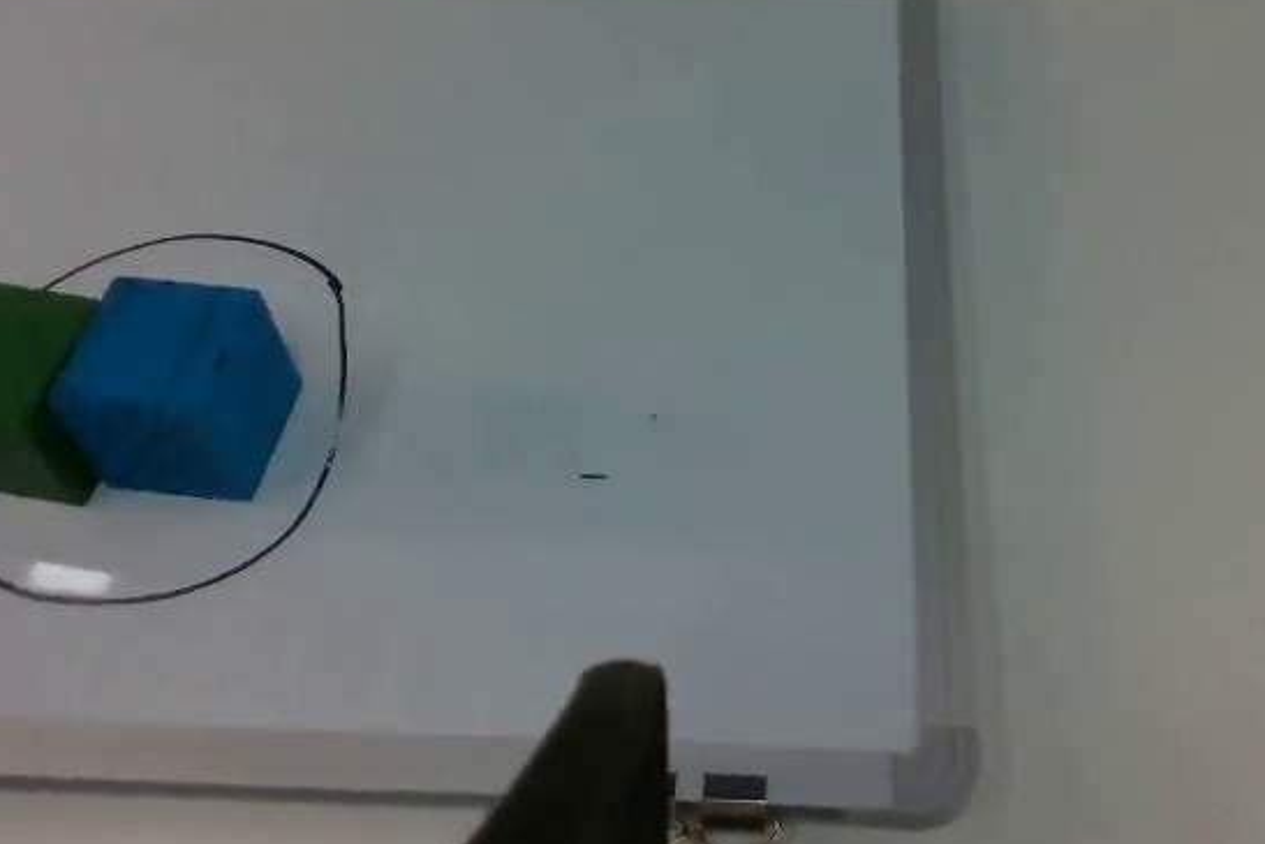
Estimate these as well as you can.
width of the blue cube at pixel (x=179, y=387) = 7cm
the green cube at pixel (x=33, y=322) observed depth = 45cm
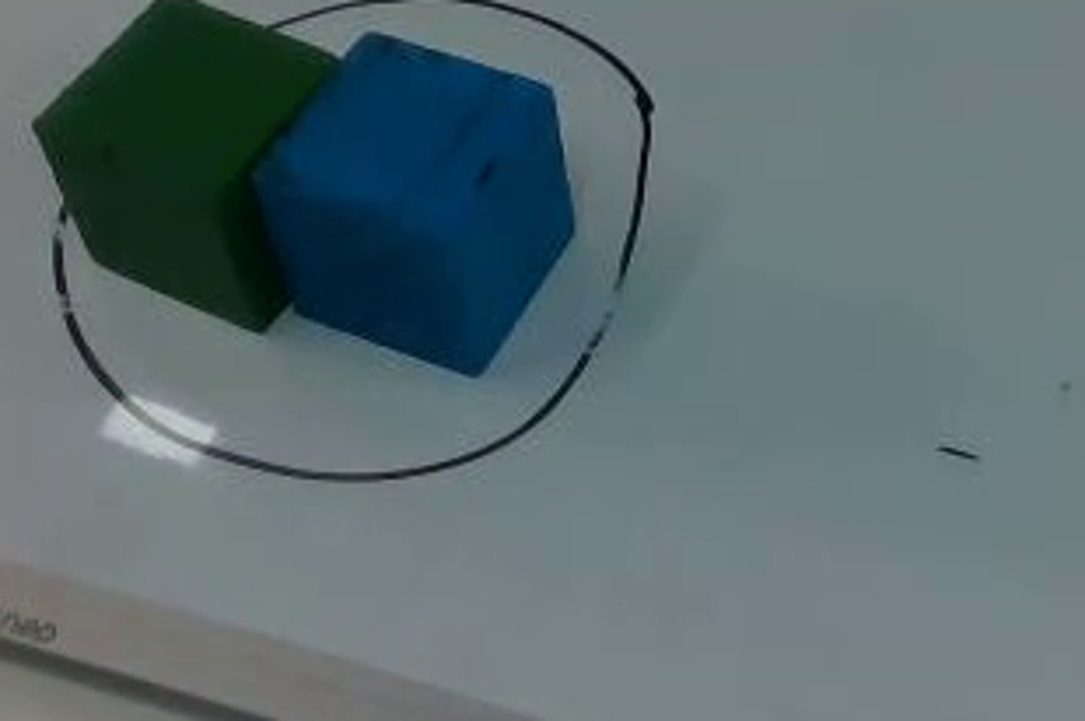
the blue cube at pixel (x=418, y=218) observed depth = 46cm
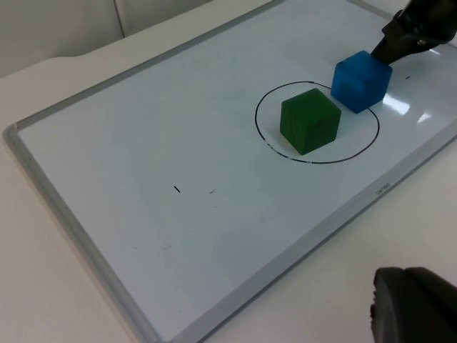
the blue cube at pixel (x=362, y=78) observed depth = 53cm
